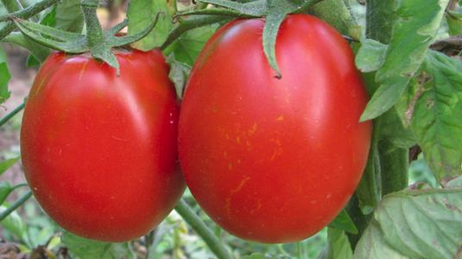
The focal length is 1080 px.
In the real world, the longest dimension of the green sepal at 53,37 is about 0.029 metres.
The estimated depth of the tomato at 273,130 from the camera is 0.348 metres.
The real-world distance between the smaller tomato at 103,144 and the tomato at 273,130 is approximately 0.061 metres.
The physical width of the smaller tomato at 103,144 comes out to 0.053 metres.
